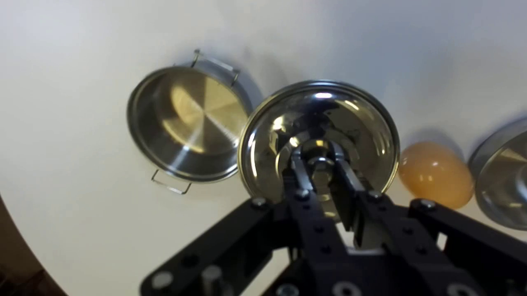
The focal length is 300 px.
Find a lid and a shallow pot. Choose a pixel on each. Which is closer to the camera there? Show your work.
Lid: pixel (318, 121), depth ≈ 18.4 cm
Shallow pot: pixel (187, 125), depth ≈ 27.2 cm
Depths: 18.4 < 27.2
Closer to the camera: lid
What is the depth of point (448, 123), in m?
0.23
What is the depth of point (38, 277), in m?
1.81
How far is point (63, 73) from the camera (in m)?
0.27
